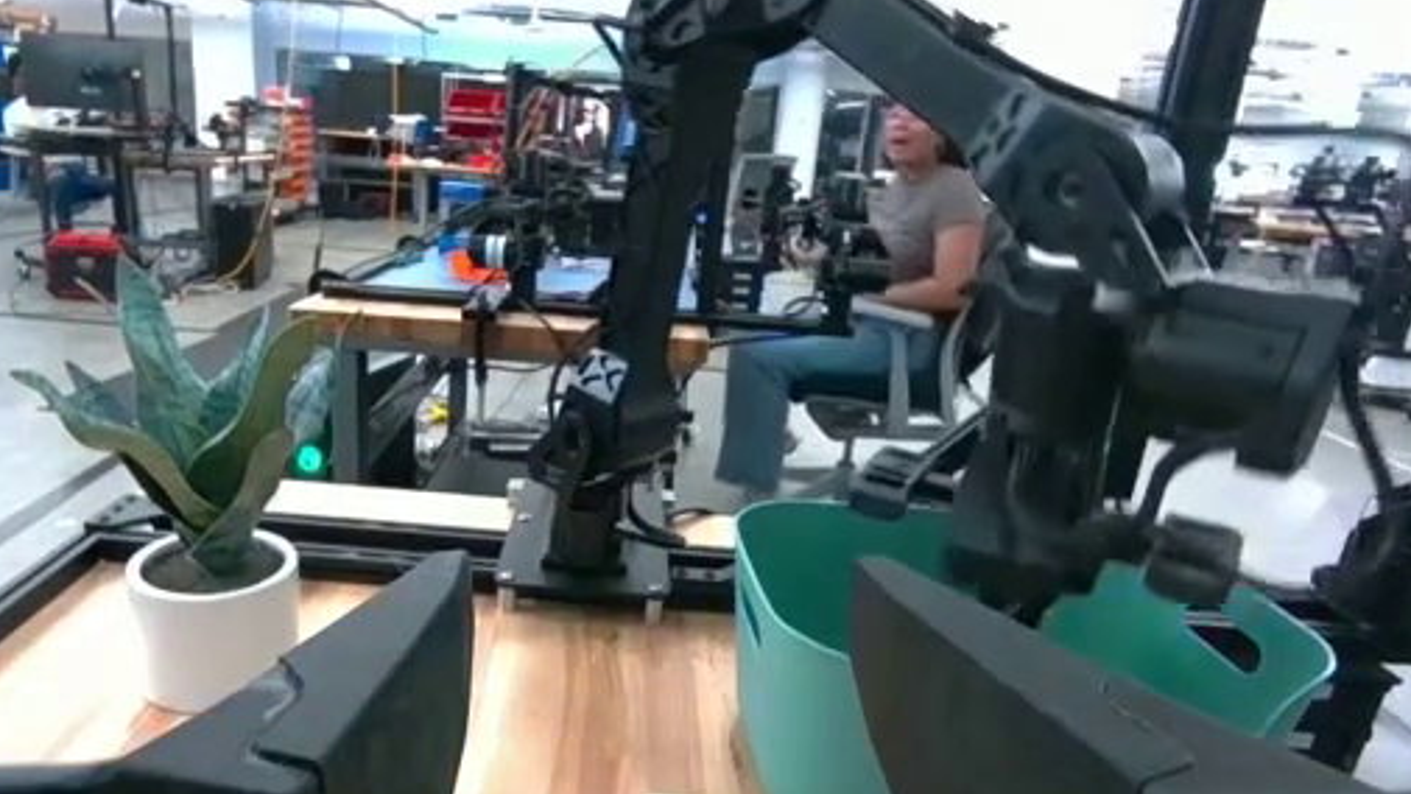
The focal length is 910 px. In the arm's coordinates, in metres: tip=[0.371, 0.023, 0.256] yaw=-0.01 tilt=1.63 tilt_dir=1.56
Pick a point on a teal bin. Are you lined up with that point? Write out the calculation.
Teal bin: pixel (822, 689)
Spot straight below the gripper: below the image
Gap right in the image ≈ 0.105 m
Gap up in the image ≈ 0.280 m
Image right, in the arm's axes = (cos(yaw), sin(yaw)) = (cos(-0.01), sin(-0.01)) = (1.000, -0.010)
Image up, in the arm's axes = (-sin(yaw), cos(yaw)) = (0.010, 1.000)
Move = gap right × image right + gap up × image up = 0.105 × (1.000, -0.010) + 0.280 × (0.010, 1.000) = (0.108, 0.279) m
Target = tip + move = (0.371, 0.023) + (0.108, 0.279) = (0.479, 0.302) m
Length of the move = √(0.108² + 0.279²) = 0.299 m
Lined up (within 0.02 m)? 0.299 ≥ 0.02, so no
